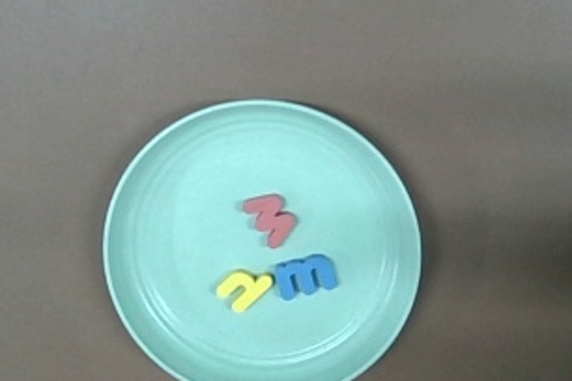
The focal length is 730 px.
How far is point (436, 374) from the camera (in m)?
0.494
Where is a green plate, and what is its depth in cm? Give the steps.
Location: (159, 325)
Edges: (150, 140), (374, 363)
Apparent size = sqrt((374 - 150)**2 + (363 - 140)**2) = 316 px
Real size ~ 20.1 cm
Distance from the camera = focal length * real size / apparent size = 730 * 20.1 / 316 = 46.4 cm
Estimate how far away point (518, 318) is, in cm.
48.3
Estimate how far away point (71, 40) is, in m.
0.458
